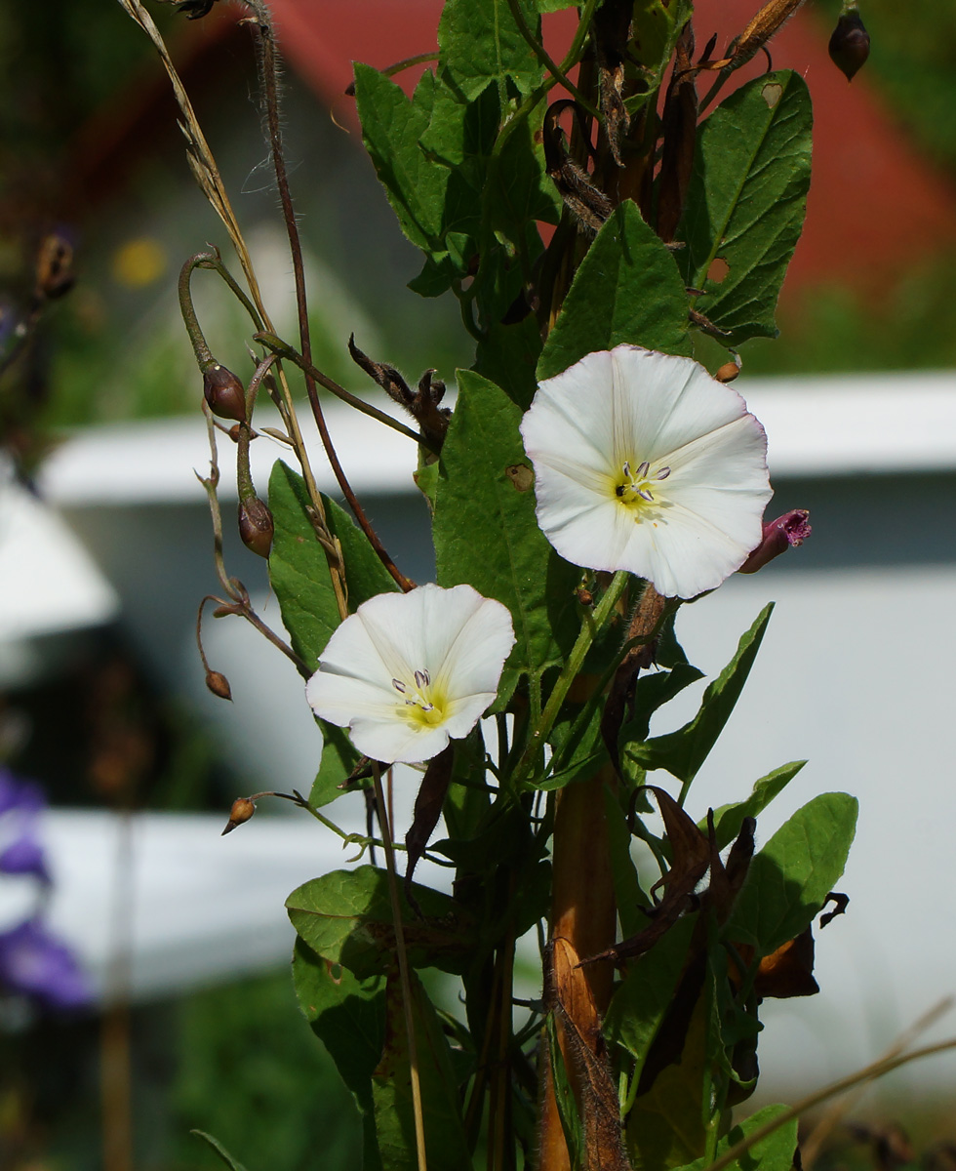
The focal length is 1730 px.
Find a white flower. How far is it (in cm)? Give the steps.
Position in the image: (647, 469)
Edges: (546, 379), (745, 556)
Size in pixels = √((745 − 546)² + (556 − 379)²) = 266 px
Real size ≈ 2.5 cm
Distance = focal length × real size / size in pixels = 1730 × 2.5 / 266 = 16.3 cm
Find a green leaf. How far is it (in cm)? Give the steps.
Position in the image: (499, 525)
Edges: (460, 370), (541, 667)
Size in pixels = √((541 − 460)² + (667 − 370)²) = 308 px
Real size ≈ 3.0 cm
Distance = focal length × real size / size in pixels = 1730 × 3.0 / 308 = 16.9 cm
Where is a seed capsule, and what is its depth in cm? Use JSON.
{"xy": [850, 45], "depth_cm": 18.3}
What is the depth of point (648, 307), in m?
0.164
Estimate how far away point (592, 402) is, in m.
0.160
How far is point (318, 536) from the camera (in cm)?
17.6
